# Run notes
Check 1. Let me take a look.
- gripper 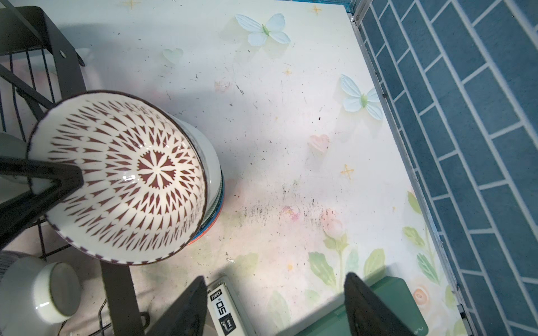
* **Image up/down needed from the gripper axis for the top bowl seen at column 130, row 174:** up
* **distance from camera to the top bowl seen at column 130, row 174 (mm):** 172
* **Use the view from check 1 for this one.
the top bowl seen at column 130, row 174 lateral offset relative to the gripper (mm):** 128 left
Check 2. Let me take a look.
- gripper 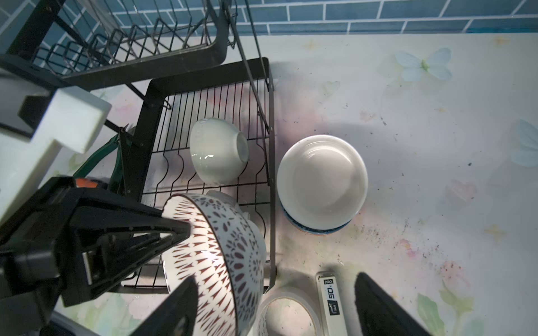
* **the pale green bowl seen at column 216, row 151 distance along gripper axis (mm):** 215
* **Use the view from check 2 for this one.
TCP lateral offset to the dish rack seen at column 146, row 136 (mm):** 273 left
